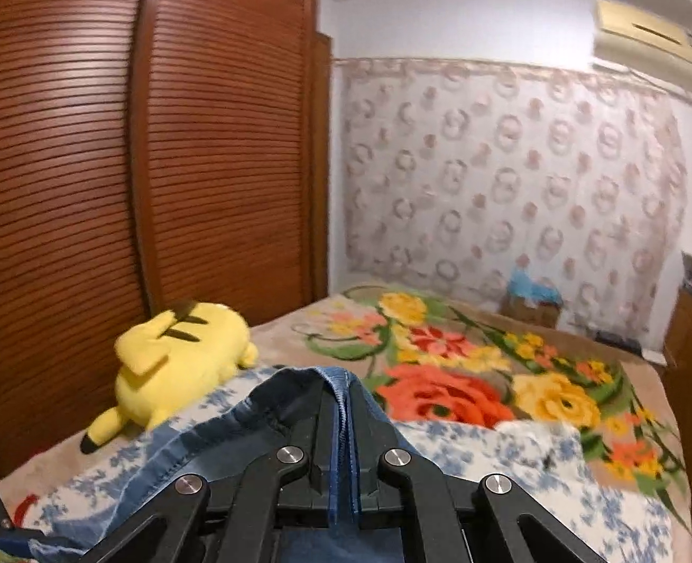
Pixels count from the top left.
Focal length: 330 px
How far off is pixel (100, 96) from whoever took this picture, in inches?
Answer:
~21.5 inches.
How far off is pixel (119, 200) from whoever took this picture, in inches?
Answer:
~27.0 inches.
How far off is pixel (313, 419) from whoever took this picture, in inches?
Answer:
~3.7 inches.
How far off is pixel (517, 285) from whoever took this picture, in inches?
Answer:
~68.0 inches.
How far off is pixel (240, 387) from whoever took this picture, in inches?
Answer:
~18.0 inches.
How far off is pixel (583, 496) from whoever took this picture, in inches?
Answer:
~9.6 inches.
